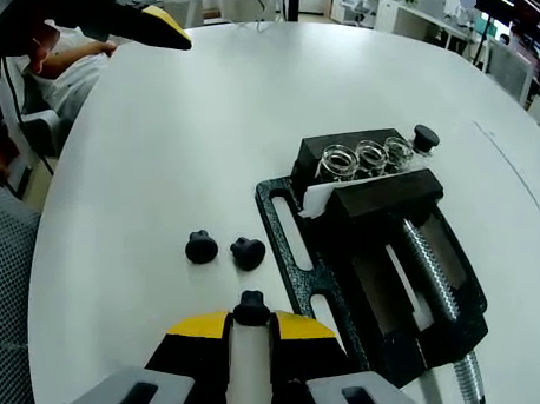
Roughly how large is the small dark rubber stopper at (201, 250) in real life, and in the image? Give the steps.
Physical span ≈ 1.9 cm
Edge pixels: (189, 236), (210, 260)
Span in the image = √((210 - 189)² + (260 - 236)²) = 32 px
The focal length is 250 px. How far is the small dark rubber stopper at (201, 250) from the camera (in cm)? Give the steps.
Depth = focal length · physical span / span in the image = 250 · 1.9 / 32 = 14.8 cm
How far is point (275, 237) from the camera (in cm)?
15.1
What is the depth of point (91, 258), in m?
0.145
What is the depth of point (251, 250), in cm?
13.6
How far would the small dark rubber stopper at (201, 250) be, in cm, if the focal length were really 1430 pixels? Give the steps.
Depth = focal length · physical span / span in the image = 1430 · 1.9 / 32 = 84.9 cm
